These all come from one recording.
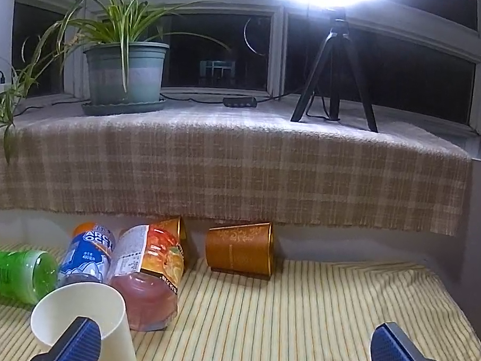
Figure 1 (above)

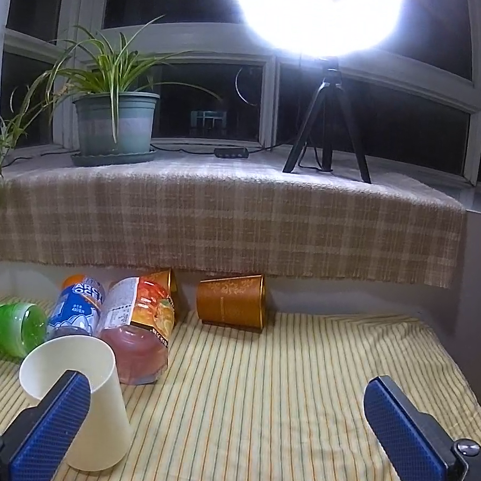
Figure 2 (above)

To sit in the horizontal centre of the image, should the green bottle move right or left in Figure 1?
right

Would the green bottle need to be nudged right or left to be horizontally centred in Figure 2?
right

